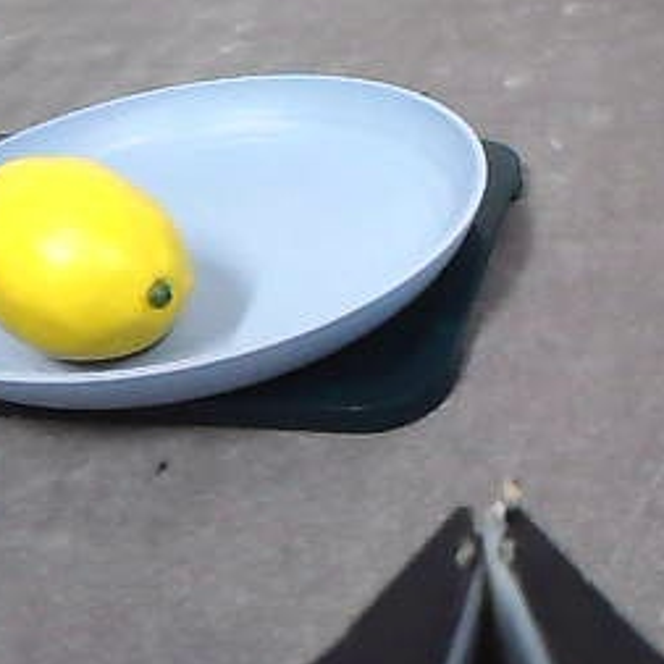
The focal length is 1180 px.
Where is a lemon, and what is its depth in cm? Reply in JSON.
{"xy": [74, 258], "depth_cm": 32.8}
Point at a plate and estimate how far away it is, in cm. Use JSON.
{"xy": [324, 195], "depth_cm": 42.4}
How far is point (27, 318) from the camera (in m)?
0.334
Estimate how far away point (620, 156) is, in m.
0.451
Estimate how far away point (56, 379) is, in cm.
31.5
